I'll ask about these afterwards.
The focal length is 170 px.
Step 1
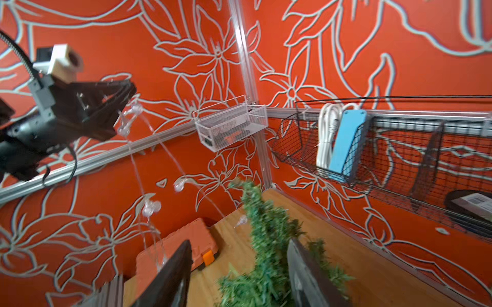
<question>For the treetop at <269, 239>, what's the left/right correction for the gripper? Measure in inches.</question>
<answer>Right by 1.2 inches.</answer>
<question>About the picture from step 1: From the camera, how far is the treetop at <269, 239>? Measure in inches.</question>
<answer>7.3 inches.</answer>
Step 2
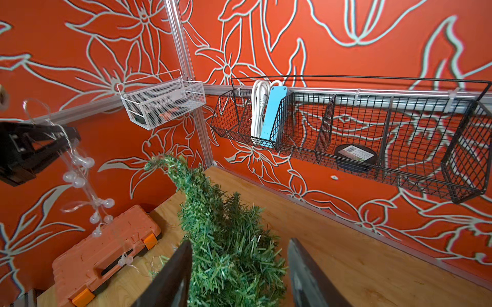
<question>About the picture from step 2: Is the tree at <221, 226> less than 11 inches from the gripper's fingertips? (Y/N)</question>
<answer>Y.</answer>
